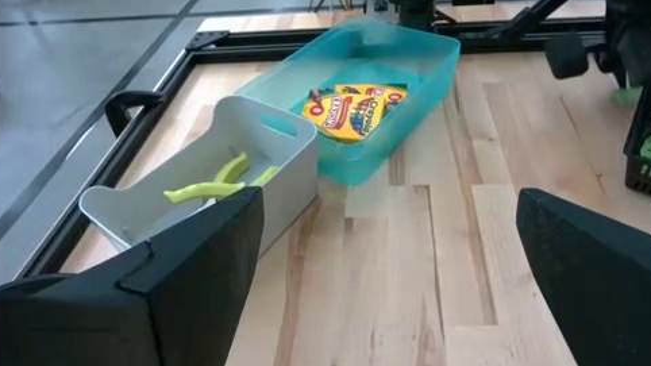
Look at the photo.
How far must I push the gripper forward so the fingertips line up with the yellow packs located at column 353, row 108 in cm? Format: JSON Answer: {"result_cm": 42.4}
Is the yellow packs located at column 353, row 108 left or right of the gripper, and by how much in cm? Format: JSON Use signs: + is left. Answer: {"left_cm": 0.9}
